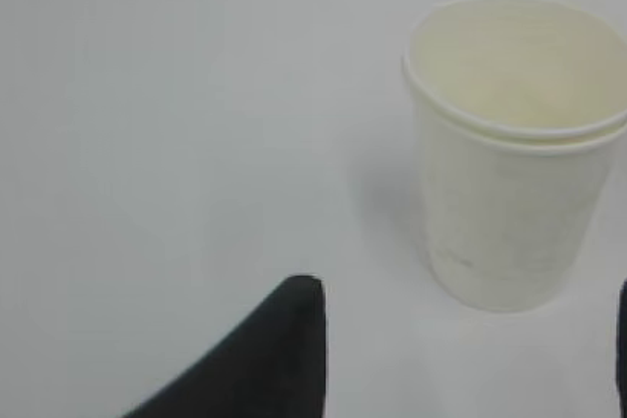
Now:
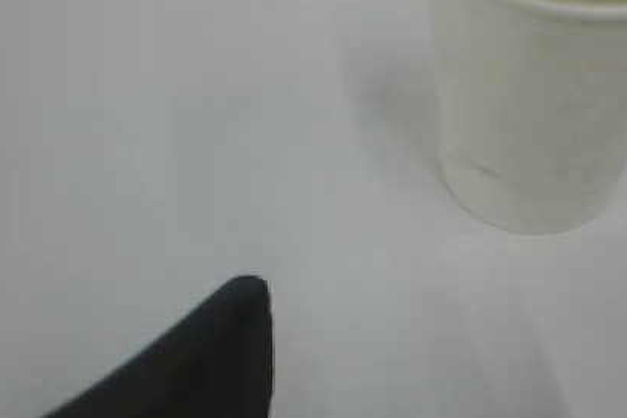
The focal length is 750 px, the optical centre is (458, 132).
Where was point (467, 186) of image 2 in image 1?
[450, 274]
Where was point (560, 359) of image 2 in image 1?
[527, 415]
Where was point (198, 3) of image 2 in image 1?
[223, 120]
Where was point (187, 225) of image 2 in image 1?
[222, 312]
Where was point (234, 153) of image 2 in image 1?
[258, 250]
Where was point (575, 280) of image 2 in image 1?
[539, 351]
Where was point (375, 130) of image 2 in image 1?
[374, 227]
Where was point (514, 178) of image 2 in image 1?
[487, 268]
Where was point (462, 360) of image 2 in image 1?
out of view
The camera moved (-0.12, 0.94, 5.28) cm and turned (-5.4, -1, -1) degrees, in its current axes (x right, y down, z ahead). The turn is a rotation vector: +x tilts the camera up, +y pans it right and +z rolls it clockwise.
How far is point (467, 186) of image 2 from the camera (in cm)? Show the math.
Match in image 1: (450, 274)
Lens distortion: small
Corrected for the turn = (450, 274) rotated by (5.4, 1, 1) degrees = (461, 202)
Disparity in y = 202 − 186 = 16 px
Pixels from centre = 202 − 132 = 70 px
Depth = (focal length × move down − pixels from centre × move ahead) ÷ disparity = (750 × 0.94 − 70 × 5.28) ÷ 16 = (705 − 369.6) ÷ 16 = 335.4 ÷ 16 = 21.0 cm
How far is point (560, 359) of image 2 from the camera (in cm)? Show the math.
Match in image 1: (527, 415)
Lens distortion: small
Corrected for the turn = (527, 415) rotated by (5.4, 1, 1) degrees = (534, 338)
Disparity in x = 534 − 560 = -26 px
Pixels from centre = 534 − 458 = 76 px
Depth = (focal length × move right − pixels from centre × move ahead) ÷ disparity = (750 × (-0.12) − 76 × 5.28) ÷ (-26) = (-90 − 401.28) ÷ (-26) = -491.28 ÷ (-26) = 18.9 cm
